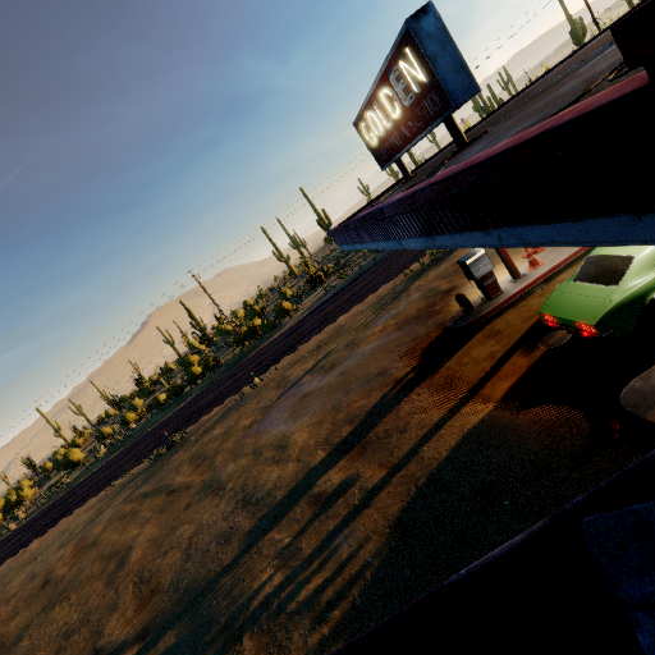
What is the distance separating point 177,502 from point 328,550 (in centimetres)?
985

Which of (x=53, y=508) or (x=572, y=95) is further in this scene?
(x=53, y=508)

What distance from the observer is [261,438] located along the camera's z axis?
15.7 meters

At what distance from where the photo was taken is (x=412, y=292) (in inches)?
762

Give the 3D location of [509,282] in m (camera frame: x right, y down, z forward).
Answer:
(5.76, -1.42, 13.42)

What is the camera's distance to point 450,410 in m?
9.64

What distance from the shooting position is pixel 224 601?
8.58 meters

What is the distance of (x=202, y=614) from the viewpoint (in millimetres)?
8669

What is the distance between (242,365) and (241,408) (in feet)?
34.7

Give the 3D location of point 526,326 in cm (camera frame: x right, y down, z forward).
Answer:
(506, 0, 1080)

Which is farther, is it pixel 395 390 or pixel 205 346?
pixel 205 346

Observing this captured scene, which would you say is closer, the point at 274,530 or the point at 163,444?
the point at 274,530

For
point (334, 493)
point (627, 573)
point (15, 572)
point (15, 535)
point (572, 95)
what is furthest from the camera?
point (15, 535)

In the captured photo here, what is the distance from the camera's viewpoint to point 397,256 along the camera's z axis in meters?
28.6

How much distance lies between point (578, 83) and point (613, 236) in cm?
312

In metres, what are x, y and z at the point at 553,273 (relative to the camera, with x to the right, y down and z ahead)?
(6.64, -1.59, 12.56)

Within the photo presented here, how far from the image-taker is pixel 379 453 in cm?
986

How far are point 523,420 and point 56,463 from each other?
6036 cm

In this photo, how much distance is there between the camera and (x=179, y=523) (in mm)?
13622

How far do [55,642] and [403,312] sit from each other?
54.3ft

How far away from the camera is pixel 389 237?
7.34 meters

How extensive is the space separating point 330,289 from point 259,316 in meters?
17.5

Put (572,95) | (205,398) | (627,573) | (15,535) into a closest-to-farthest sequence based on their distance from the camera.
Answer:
(627,573)
(572,95)
(205,398)
(15,535)
